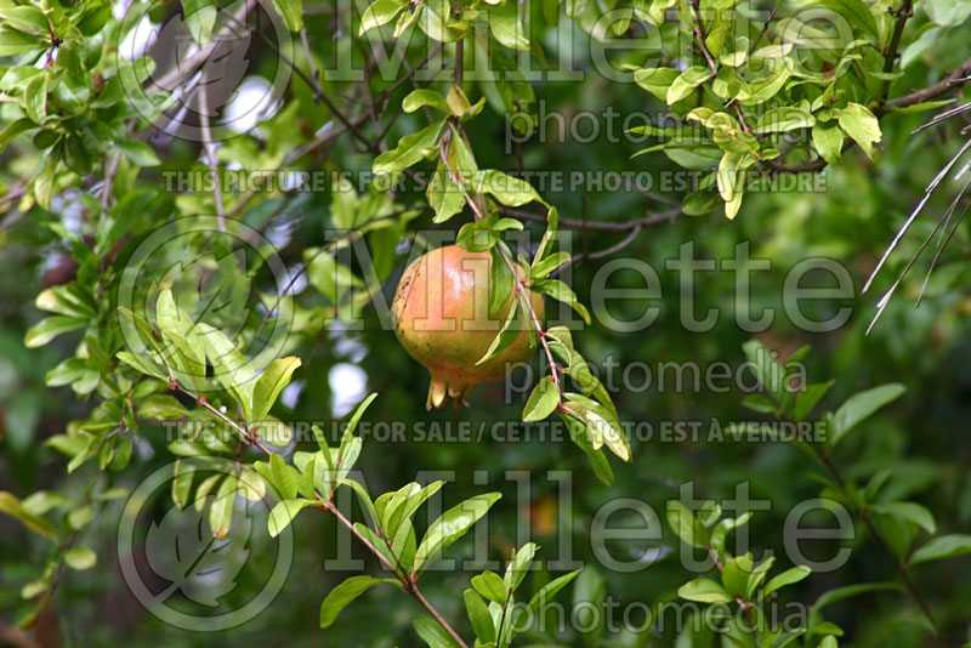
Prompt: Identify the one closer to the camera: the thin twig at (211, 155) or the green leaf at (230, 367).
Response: green leaf

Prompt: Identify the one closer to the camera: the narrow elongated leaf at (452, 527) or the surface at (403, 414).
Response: narrow elongated leaf at (452, 527)

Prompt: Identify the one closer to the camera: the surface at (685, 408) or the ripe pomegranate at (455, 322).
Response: ripe pomegranate at (455, 322)

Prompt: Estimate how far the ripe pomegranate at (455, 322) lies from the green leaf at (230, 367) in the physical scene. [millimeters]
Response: 125

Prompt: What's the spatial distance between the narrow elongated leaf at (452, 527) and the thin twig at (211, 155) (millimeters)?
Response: 356

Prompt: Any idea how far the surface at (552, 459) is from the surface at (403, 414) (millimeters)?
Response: 131

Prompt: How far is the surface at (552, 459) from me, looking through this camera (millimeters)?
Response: 1241

